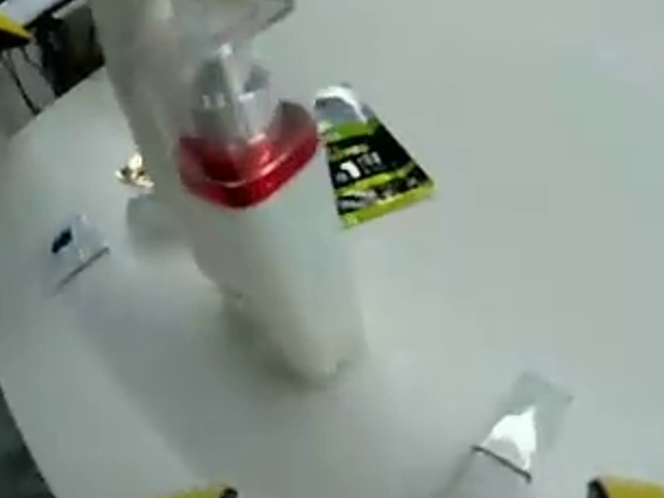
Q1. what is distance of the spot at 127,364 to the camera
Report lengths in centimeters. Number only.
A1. 23.7

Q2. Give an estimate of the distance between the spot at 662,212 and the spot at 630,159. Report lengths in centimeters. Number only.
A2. 5.4

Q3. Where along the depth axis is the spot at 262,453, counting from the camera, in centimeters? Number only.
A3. 19.3

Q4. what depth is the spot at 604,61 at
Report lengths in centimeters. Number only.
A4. 37.3

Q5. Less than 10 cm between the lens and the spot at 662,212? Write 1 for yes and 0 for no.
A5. 0

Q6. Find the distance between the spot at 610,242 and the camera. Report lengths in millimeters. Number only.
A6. 233

